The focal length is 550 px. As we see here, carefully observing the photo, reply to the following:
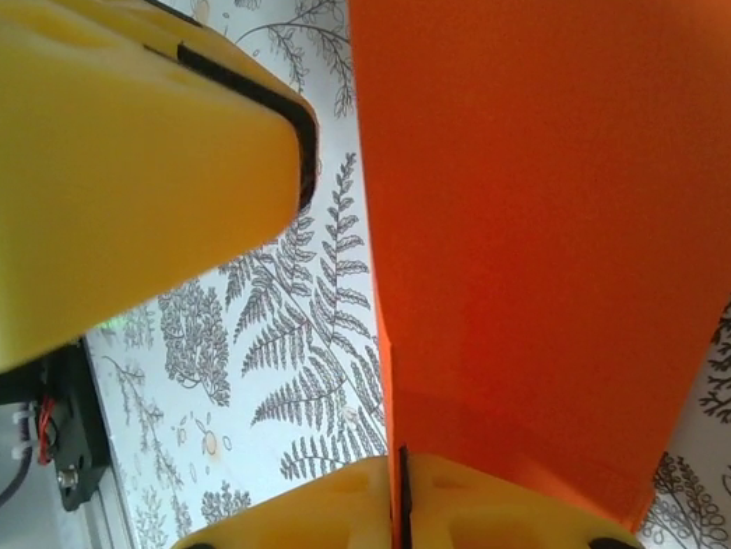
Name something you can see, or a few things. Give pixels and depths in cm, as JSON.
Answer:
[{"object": "blurred yellow block", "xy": [97, 175], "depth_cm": 5.6}]

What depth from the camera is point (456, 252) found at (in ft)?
0.39

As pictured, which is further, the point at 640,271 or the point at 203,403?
the point at 203,403

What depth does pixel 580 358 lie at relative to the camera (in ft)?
0.33

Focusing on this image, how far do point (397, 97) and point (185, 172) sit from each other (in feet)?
0.26

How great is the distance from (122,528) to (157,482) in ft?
0.20

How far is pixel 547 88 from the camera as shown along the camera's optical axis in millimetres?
105

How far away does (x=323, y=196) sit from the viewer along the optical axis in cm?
16.5

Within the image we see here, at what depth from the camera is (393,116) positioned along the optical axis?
0.13 metres

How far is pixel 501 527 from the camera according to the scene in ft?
0.23

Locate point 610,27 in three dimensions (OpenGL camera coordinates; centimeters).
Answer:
(4.4, 4.5, -9.5)

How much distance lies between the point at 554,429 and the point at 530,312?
23 millimetres

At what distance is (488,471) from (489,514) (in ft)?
0.16

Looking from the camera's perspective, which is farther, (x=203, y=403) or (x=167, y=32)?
(x=203, y=403)

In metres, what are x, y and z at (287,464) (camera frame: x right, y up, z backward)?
(-0.025, -0.062, -0.180)

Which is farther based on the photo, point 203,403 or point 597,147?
point 203,403

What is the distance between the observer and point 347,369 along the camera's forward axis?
0.515 feet

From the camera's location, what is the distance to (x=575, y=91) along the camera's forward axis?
0.330 ft
